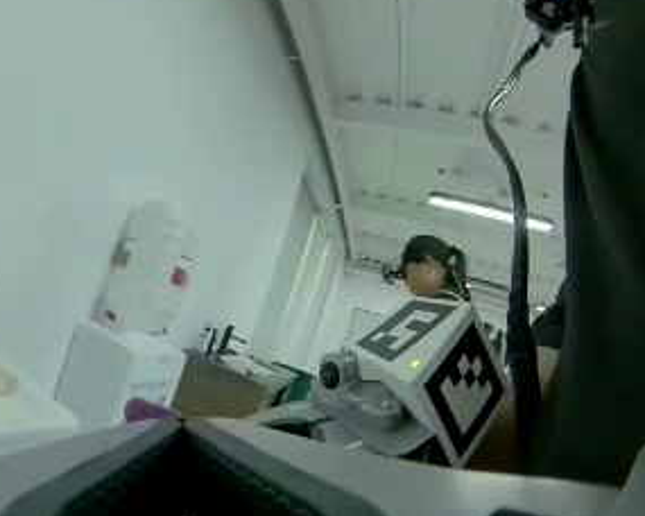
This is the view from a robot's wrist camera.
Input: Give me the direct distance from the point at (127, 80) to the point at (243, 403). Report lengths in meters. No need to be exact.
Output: Around 1.5 m
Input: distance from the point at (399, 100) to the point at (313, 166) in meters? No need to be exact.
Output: Around 1.0 m
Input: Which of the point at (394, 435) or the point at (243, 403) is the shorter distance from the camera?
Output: The point at (394, 435)
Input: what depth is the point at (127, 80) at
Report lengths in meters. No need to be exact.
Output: Around 0.9 m
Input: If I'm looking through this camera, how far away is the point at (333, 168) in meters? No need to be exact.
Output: Around 3.8 m
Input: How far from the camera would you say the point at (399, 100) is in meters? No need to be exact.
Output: Around 2.8 m
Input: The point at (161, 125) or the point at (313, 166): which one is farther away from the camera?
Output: The point at (313, 166)
